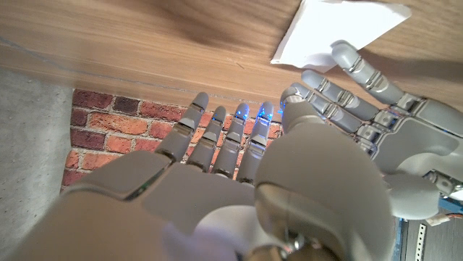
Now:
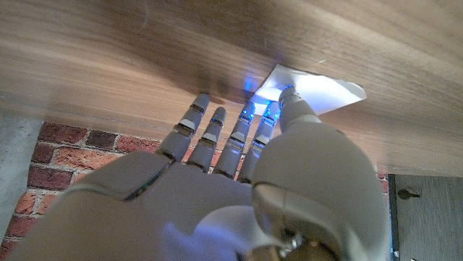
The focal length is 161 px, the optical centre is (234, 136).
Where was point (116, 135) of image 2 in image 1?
[138, 101]
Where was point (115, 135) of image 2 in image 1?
[138, 101]
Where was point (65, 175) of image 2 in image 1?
[99, 137]
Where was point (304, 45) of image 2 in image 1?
out of view
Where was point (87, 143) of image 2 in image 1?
[114, 108]
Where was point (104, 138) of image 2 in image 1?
[128, 103]
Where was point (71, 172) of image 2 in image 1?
[104, 134]
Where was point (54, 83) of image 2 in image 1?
[90, 40]
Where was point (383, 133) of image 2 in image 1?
[410, 82]
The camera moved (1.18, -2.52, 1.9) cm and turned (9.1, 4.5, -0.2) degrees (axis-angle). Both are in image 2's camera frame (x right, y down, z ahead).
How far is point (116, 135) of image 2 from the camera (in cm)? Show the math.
Match in image 1: (138, 101)
Lens distortion: small
Without the rotation = (138, 101) rotated by (-9.1, -4.5, 0.2) degrees = (122, 126)
Disparity in y = 126 - 135 = -9 px, too small to triangulate
Depth ≈ 58.7 cm
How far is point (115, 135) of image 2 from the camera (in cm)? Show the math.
Match in image 1: (138, 101)
Lens distortion: small
Without the rotation = (138, 101) rotated by (-9.1, -4.5, 0.2) degrees = (122, 126)
Disparity in y = 126 - 135 = -9 px, too small to triangulate
Depth ≈ 58.7 cm
